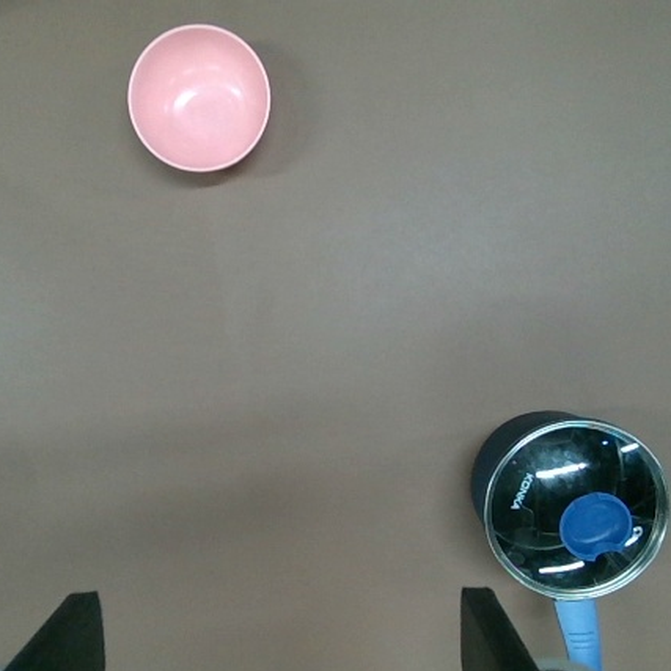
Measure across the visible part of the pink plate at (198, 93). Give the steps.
True size ~ 13.9 cm
Edges: (128, 98), (269, 98)
Size in pixels = 269 - 128 = 141 px
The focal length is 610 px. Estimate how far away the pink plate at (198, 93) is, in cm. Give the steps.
Distance from the camera = focal length * true size / size in pixels = 610 * 13.9 / 141 = 60.1 cm
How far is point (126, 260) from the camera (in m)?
0.647
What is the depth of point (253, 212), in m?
0.637
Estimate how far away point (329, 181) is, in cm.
63.1
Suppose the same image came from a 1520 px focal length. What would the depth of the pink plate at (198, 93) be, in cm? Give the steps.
Distance from the camera = focal length * true size / size in pixels = 1520 * 13.9 / 141 = 149.8 cm
